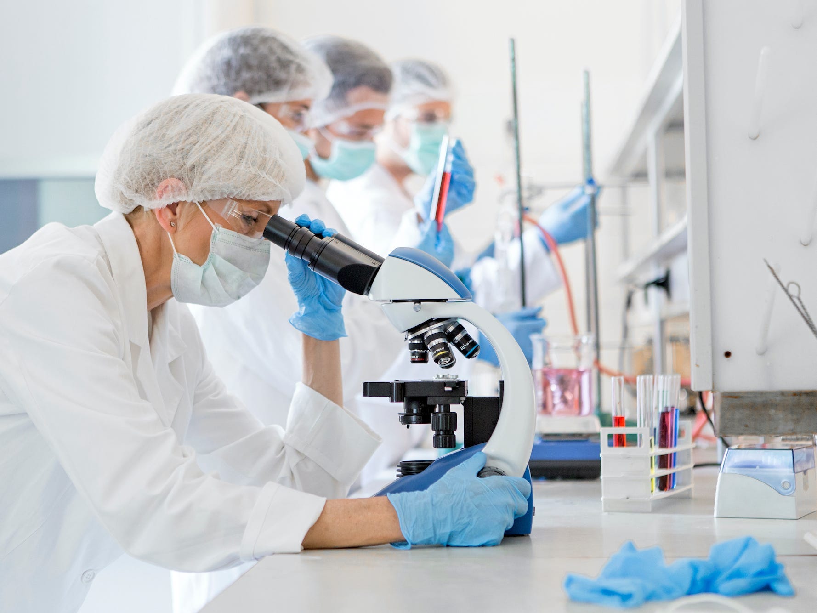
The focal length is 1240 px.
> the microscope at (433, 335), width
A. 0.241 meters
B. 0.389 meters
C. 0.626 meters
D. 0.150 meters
D.
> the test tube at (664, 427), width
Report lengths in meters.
0.017 meters
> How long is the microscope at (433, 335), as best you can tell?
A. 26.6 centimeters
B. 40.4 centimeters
B.
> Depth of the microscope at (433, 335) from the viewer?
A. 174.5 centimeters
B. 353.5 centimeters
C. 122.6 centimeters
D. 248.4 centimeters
C.
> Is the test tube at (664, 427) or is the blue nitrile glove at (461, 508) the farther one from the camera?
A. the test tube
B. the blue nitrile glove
A.
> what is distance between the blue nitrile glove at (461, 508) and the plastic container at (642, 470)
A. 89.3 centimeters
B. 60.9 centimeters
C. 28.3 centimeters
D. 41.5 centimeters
C.
